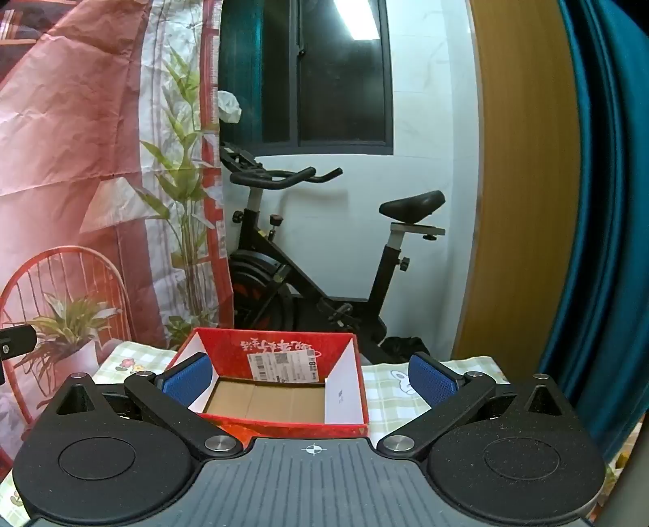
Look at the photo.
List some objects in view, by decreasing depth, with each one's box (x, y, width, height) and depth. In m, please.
black bag: [380, 337, 50, 26]; 1.387 m
white plastic bag: [218, 90, 23, 33]; 1.377 m
black exercise bike: [220, 143, 225, 221]; 1.263 m
red cardboard box: [168, 328, 201, 117]; 0.587 m

